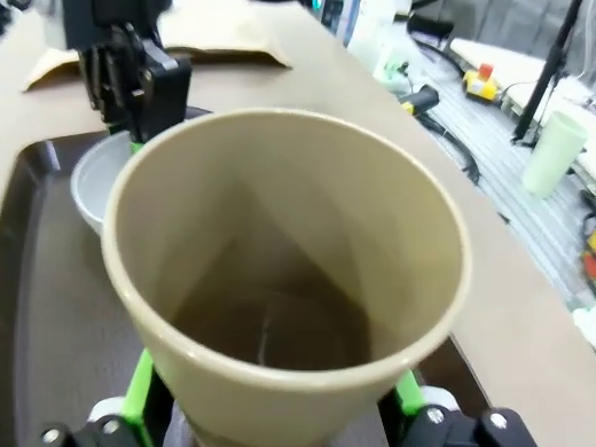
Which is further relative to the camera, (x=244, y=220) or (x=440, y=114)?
(x=440, y=114)

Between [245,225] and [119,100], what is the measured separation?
190 millimetres

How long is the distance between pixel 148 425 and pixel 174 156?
0.239 ft

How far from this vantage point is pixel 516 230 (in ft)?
2.02

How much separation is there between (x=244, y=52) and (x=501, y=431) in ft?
1.80

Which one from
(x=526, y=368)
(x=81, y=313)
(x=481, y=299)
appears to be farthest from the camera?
(x=481, y=299)

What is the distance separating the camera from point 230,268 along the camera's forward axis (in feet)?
0.47

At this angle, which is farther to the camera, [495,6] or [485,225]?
[495,6]

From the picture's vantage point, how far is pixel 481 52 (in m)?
1.11

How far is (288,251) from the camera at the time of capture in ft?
0.47

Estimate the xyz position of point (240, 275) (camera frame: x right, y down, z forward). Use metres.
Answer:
(-0.021, 0.019, 0.147)

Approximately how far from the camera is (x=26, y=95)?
42.1cm

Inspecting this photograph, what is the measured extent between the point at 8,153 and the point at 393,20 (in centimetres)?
78.1

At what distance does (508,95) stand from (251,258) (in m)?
1.03

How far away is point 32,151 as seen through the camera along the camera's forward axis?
311mm

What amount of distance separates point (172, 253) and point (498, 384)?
0.810 ft

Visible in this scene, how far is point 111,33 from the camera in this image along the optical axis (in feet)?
0.76

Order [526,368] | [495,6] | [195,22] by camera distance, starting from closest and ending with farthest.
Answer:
[526,368] < [195,22] < [495,6]

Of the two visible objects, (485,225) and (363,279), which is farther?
(485,225)

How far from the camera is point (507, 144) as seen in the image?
83.4cm

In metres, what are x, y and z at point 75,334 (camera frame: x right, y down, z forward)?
(-0.139, 0.067, 0.227)

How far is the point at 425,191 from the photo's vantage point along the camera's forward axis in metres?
0.10

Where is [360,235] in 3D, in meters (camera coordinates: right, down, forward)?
(0.019, 0.004, 0.125)
